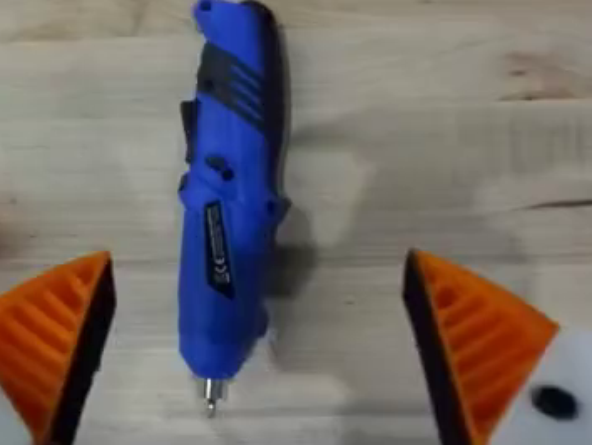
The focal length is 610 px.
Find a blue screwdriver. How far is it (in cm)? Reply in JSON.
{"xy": [234, 117], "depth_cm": 31.7}
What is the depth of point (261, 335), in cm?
33.3
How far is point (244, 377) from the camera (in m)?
0.36
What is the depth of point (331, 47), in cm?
34.8
